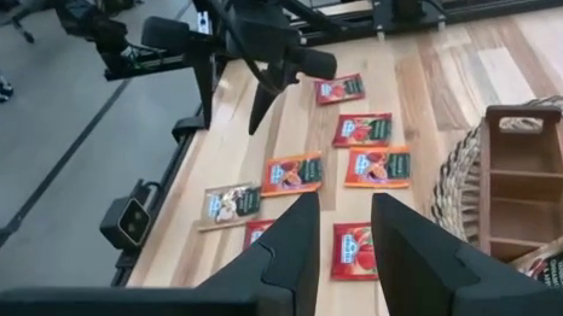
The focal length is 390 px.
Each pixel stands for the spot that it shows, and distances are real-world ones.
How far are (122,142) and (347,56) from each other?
6.286 ft

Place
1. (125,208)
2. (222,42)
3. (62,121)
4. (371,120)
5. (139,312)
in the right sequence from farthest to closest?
(62,121) > (371,120) > (125,208) > (222,42) > (139,312)

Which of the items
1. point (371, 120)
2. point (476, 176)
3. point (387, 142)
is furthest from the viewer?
point (371, 120)

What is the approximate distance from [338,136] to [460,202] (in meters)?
0.184

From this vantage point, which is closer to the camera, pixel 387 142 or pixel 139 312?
pixel 139 312

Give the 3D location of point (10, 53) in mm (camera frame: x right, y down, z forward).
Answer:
(-2693, -1046, 4012)

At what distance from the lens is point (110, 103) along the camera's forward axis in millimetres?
2689

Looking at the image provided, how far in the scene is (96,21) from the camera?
2.537 feet

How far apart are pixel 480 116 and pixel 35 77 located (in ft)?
12.375

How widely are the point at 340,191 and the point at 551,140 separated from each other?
0.229 meters

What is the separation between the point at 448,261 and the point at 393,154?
16.72 inches

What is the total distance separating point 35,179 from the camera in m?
2.257

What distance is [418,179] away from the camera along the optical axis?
443 mm

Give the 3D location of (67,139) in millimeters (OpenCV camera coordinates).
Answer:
(-1316, -119, 2492)

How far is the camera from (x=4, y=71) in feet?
12.038

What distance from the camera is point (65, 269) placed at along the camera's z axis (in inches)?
67.16

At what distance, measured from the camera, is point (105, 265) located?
166.3 cm

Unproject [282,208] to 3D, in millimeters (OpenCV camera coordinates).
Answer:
(2, 59, 469)

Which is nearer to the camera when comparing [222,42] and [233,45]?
[233,45]

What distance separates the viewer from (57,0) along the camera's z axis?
0.744 metres

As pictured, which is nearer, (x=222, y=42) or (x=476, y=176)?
(x=222, y=42)

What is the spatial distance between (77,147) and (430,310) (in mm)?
2623

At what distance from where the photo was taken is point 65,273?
168.9cm
